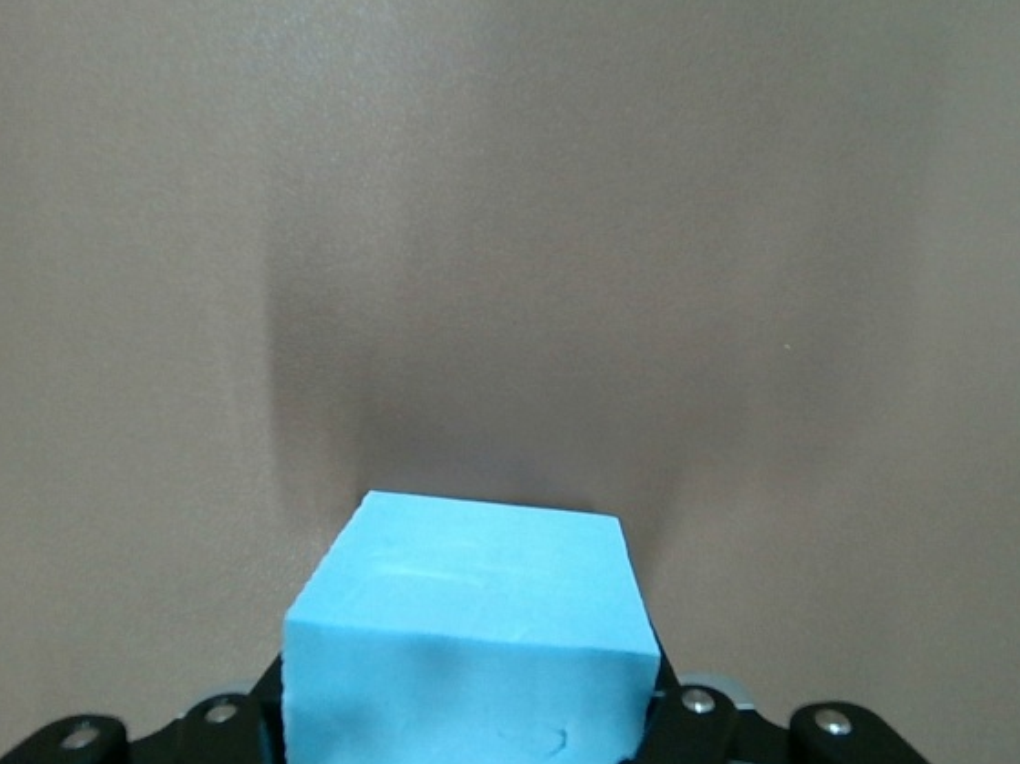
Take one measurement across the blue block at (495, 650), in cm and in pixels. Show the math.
Actual size ≈ 6.0 cm
Edges: (283, 650), (657, 650)
Apparent size = 657 - 283 = 374 px
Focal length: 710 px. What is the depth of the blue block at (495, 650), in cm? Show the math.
Depth = focal length · actual size / apparent size = 710 · 6.0 / 374 = 11.4 cm
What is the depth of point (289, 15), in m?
0.15
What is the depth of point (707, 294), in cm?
16.5
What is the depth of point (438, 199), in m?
0.16
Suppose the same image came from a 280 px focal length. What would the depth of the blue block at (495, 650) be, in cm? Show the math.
Depth = focal length · actual size / apparent size = 280 · 6.0 / 374 = 4.5 cm
